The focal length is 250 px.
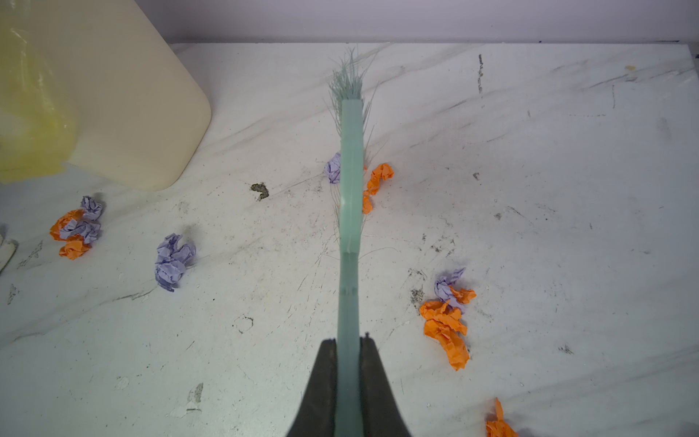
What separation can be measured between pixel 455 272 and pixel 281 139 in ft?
1.00

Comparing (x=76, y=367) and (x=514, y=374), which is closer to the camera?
(x=514, y=374)

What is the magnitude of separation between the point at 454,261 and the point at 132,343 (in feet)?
1.38

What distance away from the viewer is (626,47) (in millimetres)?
357

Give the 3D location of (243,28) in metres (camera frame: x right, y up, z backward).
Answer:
(-0.195, 0.328, -0.472)

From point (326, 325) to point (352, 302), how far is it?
0.23 meters

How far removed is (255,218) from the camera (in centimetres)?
35.0

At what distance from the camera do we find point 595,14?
1.181 ft

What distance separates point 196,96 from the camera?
37.4 centimetres

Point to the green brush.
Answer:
(352, 170)

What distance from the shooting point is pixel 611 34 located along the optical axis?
14.90 inches

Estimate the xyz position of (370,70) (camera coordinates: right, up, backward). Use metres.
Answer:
(0.042, 0.216, -0.405)

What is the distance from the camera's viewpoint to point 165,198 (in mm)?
380

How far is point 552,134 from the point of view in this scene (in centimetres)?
33.2

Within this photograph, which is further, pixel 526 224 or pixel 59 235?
pixel 59 235

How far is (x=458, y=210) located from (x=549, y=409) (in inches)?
8.20

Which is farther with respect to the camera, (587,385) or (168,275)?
(168,275)

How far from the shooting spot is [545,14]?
372 mm
